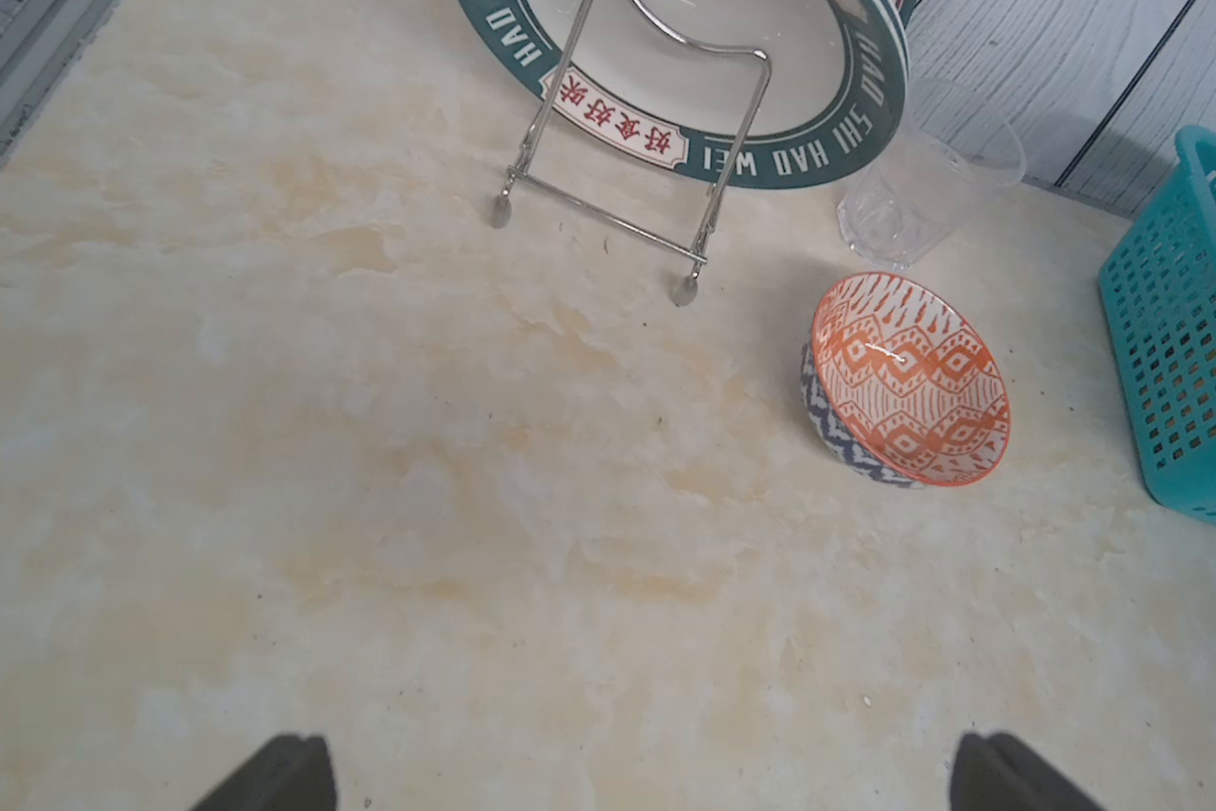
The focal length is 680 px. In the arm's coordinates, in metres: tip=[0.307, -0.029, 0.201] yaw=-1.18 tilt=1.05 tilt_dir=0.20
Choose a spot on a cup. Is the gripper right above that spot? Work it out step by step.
Cup: at (897, 205)
Where the gripper would land: (457, 787)
Error right in the picture ≈ 0.224 m
Error up in the picture ≈ 0.285 m
Picture right, in the arm's axes = (cos(yaw), sin(yaw)) = (cos(-1.18), sin(-1.18)) = (0.381, -0.925)
Picture up, in the arm's axes = (-sin(yaw), cos(yaw)) = (0.925, 0.381)
Move = error right · picture right + error up · picture up = 0.224 · (0.381, -0.925) + 0.285 · (0.925, 0.381) = (0.349, -0.099) m
New position = tip + move = (0.307, -0.029) + (0.349, -0.099) = (0.656, -0.128) m
Distance to move = √(0.349² + (-0.099)²) = 0.363 m
Lined up (within 0.02 m)? 0.363 ≥ 0.02, so no
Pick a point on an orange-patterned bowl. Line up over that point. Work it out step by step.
Orange-patterned bowl: at (904, 394)
Where the gripper would land: (457, 787)
Error right in the picture ≈ 0.227 m
Error up in the picture ≈ 0.181 m
Picture right, in the arm's axes = (cos(yaw), sin(yaw)) = (cos(-1.18), sin(-1.18)) = (0.381, -0.925)
Picture up, in the arm's axes = (-sin(yaw), cos(yaw)) = (0.925, 0.381)
Move = error right · picture right + error up · picture up = 0.227 · (0.381, -0.925) + 0.181 · (0.925, 0.381) = (0.254, -0.141) m
New position = tip + move = (0.307, -0.029) + (0.254, -0.141) = (0.561, -0.170) m
Distance to move = √(0.254² + (-0.141)²) = 0.291 m
Lined up before the move (within 0.02 m)? 0.291 ≥ 0.02, so no
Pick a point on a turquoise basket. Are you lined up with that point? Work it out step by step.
Turquoise basket: at (1206, 394)
Where the gripper would land: (457, 787)
Error right in the picture ≈ 0.390 m
Error up in the picture ≈ 0.181 m
Picture right, in the arm's axes = (cos(yaw), sin(yaw)) = (cos(-1.18), sin(-1.18)) = (0.381, -0.925)
Picture up, in the arm's axes = (-sin(yaw), cos(yaw)) = (0.925, 0.381)
Move = error right · picture right + error up · picture up = 0.390 · (0.381, -0.925) + 0.181 · (0.925, 0.381) = (0.316, -0.292) m
New position = tip + move = (0.307, -0.029) + (0.316, -0.292) = (0.623, -0.321) m
Distance to move = √(0.316² + (-0.292)²) = 0.430 m
Lined up (within 0.02 m)? 0.430 ≥ 0.02, so no
